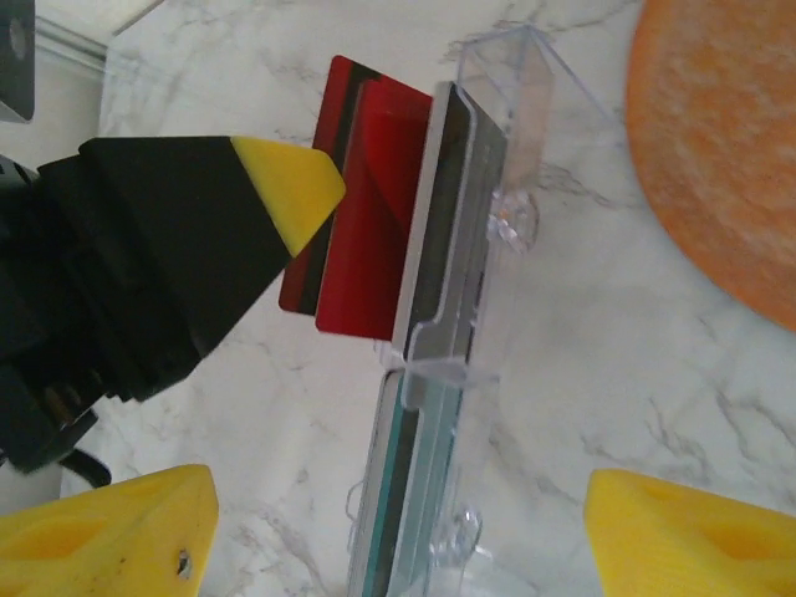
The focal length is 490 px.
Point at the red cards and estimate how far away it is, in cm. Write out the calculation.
Position in the image: (367, 212)
Edges: (332, 332), (377, 72)
Span in the image = √((377 − 332)² + (332 − 72)²) = 264 px
Actual span ≈ 8.8 cm
Distance = focal length × actual span / span in the image = 490 × 8.8 / 264 = 16.3 cm
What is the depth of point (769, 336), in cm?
17.0
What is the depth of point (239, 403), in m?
0.376
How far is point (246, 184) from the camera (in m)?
0.128
